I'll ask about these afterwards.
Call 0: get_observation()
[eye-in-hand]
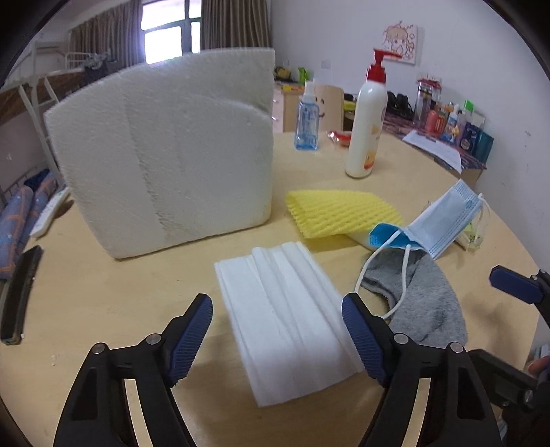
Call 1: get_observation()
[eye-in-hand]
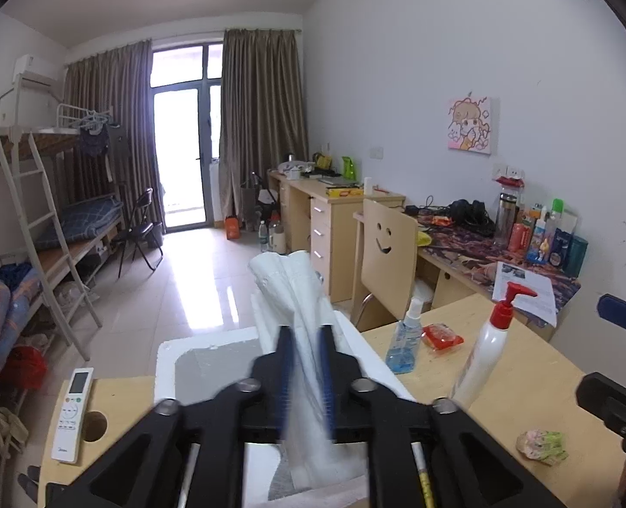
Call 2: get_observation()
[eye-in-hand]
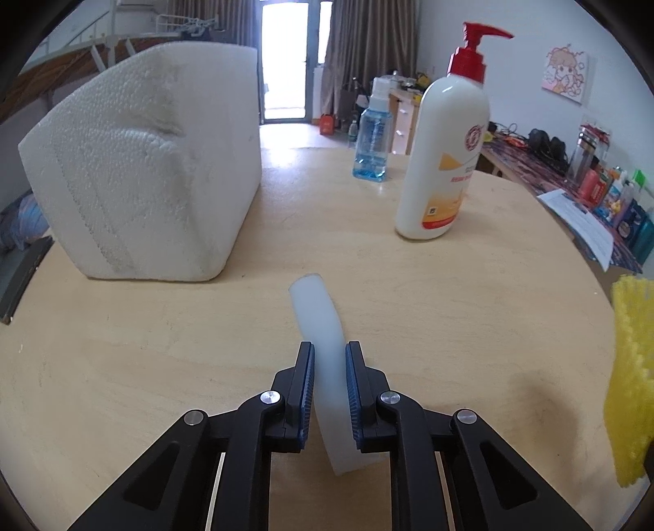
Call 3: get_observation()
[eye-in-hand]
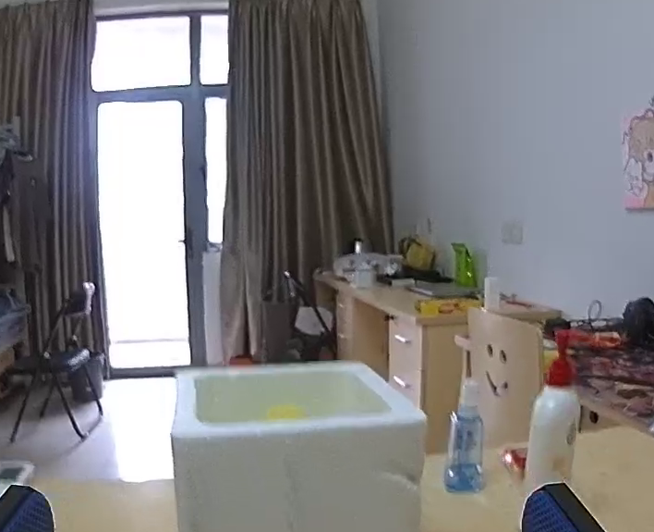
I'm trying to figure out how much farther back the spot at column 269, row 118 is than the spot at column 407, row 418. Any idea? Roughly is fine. 3.36 metres.
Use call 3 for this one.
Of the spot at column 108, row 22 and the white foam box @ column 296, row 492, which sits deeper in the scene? The spot at column 108, row 22.
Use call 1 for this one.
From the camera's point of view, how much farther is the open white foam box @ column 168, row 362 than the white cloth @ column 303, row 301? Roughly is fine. 0.06 metres.
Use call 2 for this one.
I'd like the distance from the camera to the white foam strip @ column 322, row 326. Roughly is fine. 0.15 metres.
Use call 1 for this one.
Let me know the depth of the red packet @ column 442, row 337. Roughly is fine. 0.41 metres.
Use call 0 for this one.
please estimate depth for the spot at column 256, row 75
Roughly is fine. 0.10 metres.
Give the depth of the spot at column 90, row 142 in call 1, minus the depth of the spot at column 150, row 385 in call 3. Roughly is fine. -1.96 metres.
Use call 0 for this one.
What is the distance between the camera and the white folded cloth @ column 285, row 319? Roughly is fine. 0.13 metres.
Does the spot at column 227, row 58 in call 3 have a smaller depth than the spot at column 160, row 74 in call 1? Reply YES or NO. NO.
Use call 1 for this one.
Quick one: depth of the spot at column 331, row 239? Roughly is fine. 1.66 metres.
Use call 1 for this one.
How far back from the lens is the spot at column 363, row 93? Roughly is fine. 1.93 metres.
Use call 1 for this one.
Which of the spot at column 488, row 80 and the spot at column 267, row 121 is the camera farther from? The spot at column 267, row 121.
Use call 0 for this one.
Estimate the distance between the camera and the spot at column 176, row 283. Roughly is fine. 0.15 metres.
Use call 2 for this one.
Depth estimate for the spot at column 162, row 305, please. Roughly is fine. 0.16 metres.
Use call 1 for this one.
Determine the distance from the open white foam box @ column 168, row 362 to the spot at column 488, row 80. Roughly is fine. 1.53 metres.
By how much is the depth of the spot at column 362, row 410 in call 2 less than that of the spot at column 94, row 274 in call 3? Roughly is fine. 3.54 metres.
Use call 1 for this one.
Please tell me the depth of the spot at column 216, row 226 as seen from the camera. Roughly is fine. 3.46 metres.
